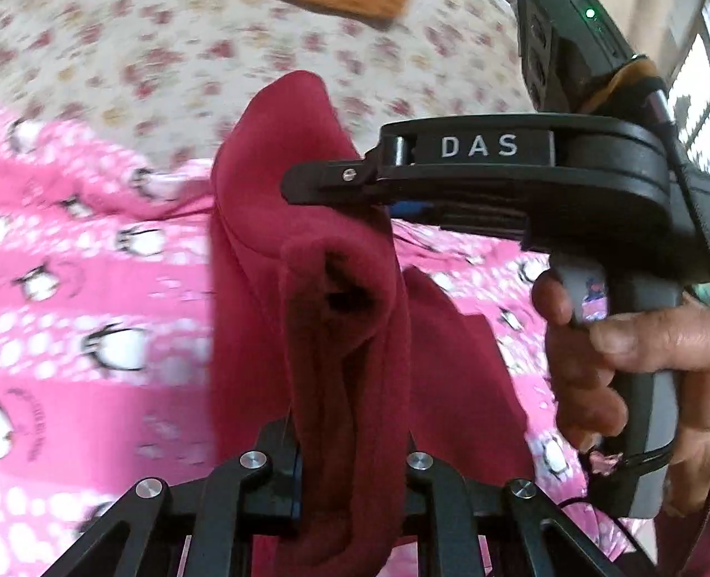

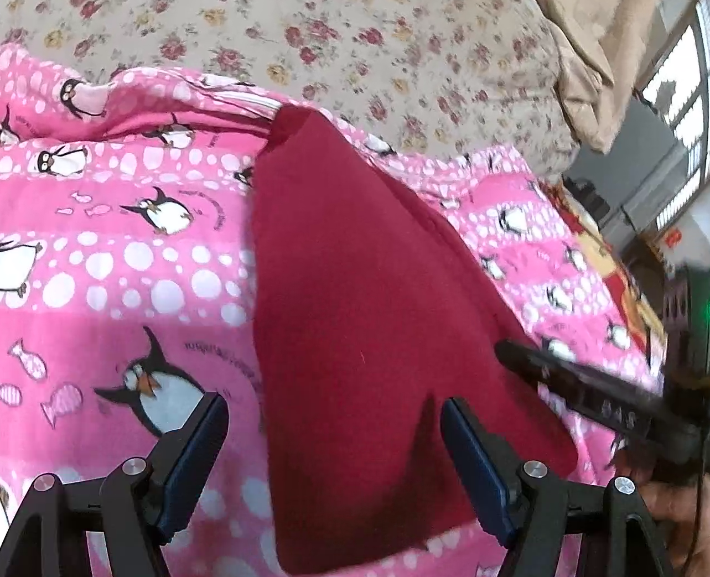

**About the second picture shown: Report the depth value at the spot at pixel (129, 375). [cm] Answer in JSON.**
{"result_cm": 12}

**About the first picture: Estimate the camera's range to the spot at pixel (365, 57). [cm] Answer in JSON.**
{"result_cm": 40}

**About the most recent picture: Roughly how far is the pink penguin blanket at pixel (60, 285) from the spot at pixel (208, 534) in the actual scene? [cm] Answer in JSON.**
{"result_cm": 14}

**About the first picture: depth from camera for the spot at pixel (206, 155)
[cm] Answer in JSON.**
{"result_cm": 35}

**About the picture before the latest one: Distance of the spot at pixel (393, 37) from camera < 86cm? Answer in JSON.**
{"result": true}

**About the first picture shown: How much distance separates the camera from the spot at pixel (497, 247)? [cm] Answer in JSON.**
{"result_cm": 54}

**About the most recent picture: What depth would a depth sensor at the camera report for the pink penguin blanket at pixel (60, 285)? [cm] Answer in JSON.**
{"result_cm": 13}

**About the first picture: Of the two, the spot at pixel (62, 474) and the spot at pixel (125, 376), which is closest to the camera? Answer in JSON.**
{"result": "spot at pixel (62, 474)"}

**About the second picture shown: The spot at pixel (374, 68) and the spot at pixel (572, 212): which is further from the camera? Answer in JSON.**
{"result": "spot at pixel (572, 212)"}

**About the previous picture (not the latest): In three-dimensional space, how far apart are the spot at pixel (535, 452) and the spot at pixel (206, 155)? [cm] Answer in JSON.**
{"result_cm": 48}

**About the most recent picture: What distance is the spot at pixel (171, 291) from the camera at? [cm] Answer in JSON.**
{"result_cm": 16}

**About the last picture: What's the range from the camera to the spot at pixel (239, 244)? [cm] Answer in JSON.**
{"result_cm": 21}

